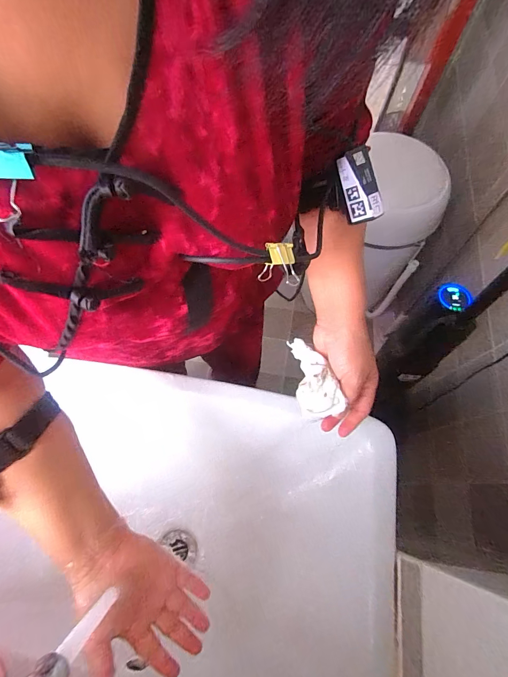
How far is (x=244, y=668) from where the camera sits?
45.6 cm

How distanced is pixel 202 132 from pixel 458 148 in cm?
131.9

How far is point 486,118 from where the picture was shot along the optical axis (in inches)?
40.76

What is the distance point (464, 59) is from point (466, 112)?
0.237 m

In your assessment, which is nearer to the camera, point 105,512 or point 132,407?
point 105,512

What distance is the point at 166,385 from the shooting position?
0.505 m

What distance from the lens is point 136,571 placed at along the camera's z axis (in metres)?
0.350

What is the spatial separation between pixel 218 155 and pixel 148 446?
0.438 metres

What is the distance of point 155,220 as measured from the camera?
0.224 metres

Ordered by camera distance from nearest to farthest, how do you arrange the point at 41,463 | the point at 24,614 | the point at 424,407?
1. the point at 41,463
2. the point at 24,614
3. the point at 424,407

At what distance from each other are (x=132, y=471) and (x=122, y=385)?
0.139 m

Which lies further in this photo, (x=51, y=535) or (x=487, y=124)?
(x=487, y=124)

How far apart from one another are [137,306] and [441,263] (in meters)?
1.060

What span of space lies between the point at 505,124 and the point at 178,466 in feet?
3.955

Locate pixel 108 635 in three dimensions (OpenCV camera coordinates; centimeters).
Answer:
(-14.5, 29.6, 33.4)

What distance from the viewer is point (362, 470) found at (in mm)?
486

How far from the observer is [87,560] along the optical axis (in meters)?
0.323

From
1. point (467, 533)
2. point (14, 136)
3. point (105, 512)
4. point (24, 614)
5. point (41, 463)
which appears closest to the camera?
point (14, 136)

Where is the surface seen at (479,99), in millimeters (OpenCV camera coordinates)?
(731, -774, 1087)

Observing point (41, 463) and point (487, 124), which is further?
point (487, 124)

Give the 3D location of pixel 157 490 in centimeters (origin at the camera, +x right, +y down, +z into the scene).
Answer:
(-15.6, 24.6, 54.2)

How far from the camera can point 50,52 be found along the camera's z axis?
0.146 meters

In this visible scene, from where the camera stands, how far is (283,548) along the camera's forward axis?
0.513 metres
